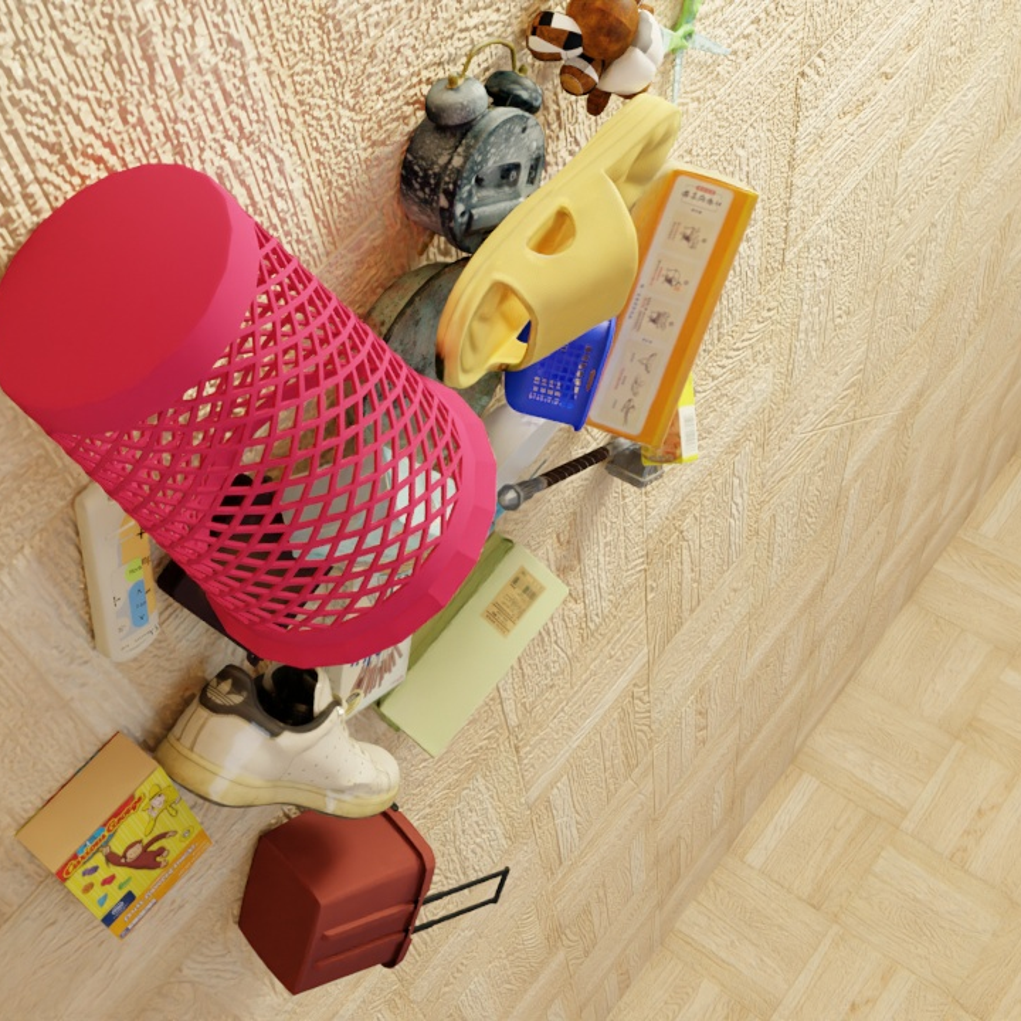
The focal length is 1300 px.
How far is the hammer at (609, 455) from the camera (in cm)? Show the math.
Edge pixels: (497, 513), (694, 399)
Physical span parallel to the image plane ≈ 19.3 cm
Apparent span = √((694 - 497)² + (513 - 399)²) = 228 px
Depth = focal length × physical span / apparent span = 1300 × 19.3 / 228 = 110.0 cm
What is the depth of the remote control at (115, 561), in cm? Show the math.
Edge pixels: (93, 481), (121, 662)
Physical span parallel to the image plane ≈ 10.3 cm
Apparent span = √((121 - 93)² + (662 - 481)²) = 183 px
Depth = focal length × physical span / apparent span = 1300 × 10.3 / 183 = 73.2 cm
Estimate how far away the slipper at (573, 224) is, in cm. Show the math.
Edge pixels: (437, 348), (681, 116)
Physical span parallel to the image plane ≈ 21.1 cm
Apparent span = √((681 - 437)² + (348 - 116)²) = 337 px
Depth = focal length × physical span / apparent span = 1300 × 21.1 / 337 = 81.4 cm
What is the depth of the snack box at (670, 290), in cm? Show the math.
Edge pixels: (707, 173), (606, 433)
Physical span parallel to the image plane ≈ 21.2 cm
Apparent span = √((707 - 606)² + (433 - 173)²) = 279 px
Depth = focal length × physical span / apparent span = 1300 × 21.2 / 279 = 98.8 cm
